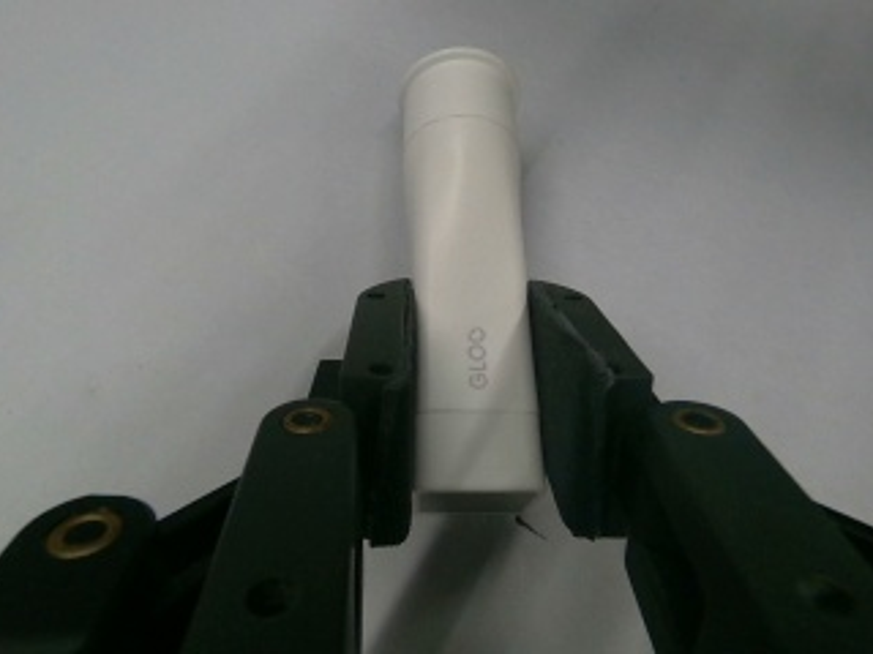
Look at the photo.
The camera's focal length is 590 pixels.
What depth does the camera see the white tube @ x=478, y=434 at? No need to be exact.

The camera is 3 inches from the white tube @ x=478, y=434.

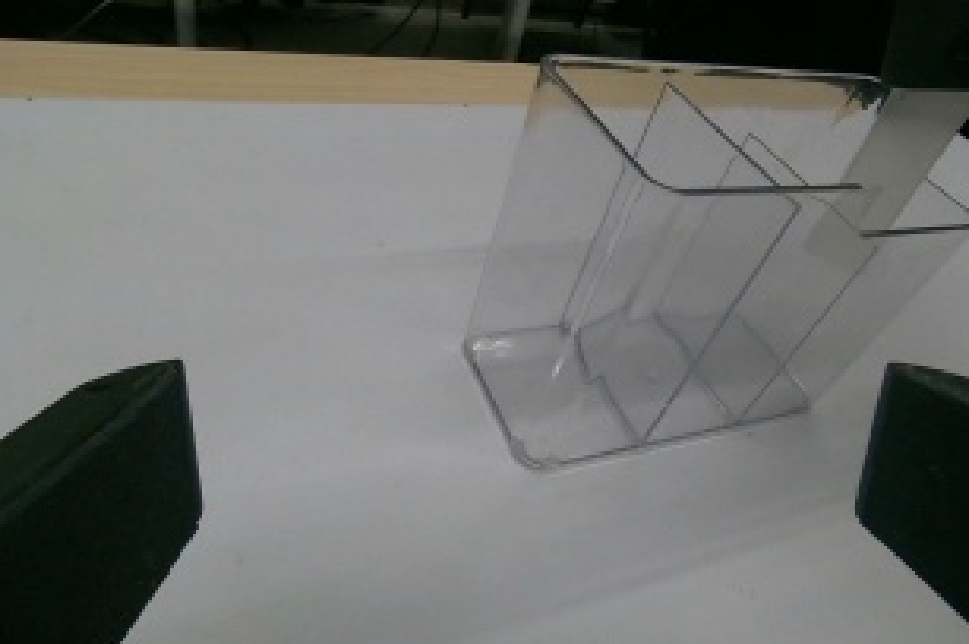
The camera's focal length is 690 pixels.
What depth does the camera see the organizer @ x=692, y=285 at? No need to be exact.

The camera is 7 inches from the organizer @ x=692, y=285.

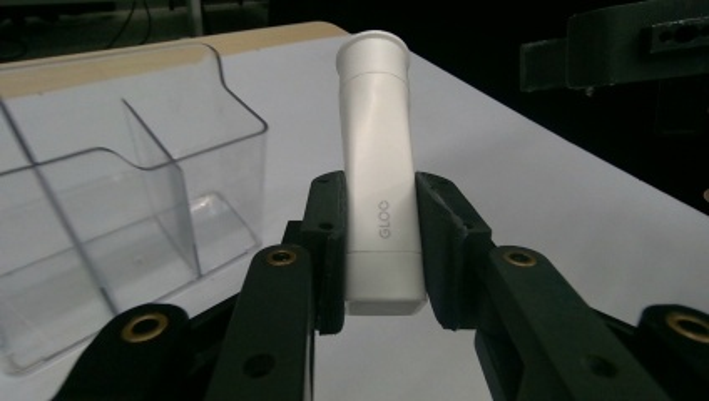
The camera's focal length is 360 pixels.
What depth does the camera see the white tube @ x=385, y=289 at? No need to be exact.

The camera is 3 inches from the white tube @ x=385, y=289.

